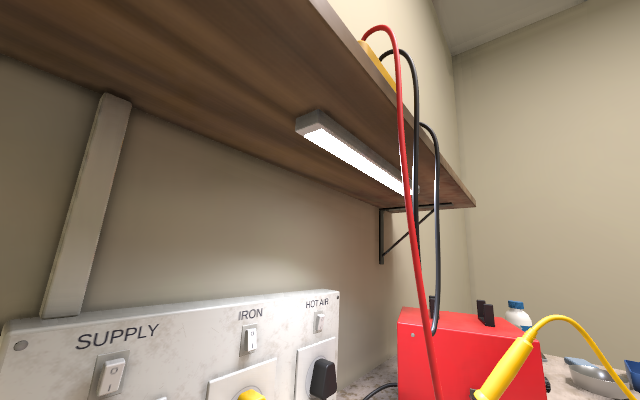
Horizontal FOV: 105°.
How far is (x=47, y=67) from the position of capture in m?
0.191

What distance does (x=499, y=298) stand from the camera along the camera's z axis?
1.439 meters

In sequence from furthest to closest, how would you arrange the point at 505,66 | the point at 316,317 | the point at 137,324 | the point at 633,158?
the point at 505,66 → the point at 633,158 → the point at 316,317 → the point at 137,324

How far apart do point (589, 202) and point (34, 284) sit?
195.6 cm

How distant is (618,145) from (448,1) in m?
1.217

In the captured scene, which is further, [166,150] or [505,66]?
[505,66]

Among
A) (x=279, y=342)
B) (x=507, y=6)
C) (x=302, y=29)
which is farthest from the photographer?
(x=507, y=6)

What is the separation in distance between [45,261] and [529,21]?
2438 millimetres

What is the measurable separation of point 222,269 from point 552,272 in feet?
5.666

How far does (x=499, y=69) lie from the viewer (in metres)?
1.690

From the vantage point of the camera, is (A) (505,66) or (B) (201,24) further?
(A) (505,66)

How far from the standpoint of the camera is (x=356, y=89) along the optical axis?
0.646 feet

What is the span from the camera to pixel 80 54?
176mm

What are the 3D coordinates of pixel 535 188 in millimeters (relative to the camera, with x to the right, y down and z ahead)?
(1249, -67, 1440)

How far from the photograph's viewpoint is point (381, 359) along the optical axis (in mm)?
574

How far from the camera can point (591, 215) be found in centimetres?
127.8

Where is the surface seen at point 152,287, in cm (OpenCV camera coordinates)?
(-16.1, 8.4, 23.9)

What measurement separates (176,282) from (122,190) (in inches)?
4.07

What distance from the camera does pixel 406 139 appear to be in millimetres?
273

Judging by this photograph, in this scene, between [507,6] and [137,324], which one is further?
[507,6]

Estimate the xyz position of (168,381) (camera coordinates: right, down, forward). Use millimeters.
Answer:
(-126, 151, 207)

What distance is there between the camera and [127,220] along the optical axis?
0.753 ft

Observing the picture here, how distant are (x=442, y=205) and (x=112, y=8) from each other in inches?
22.72
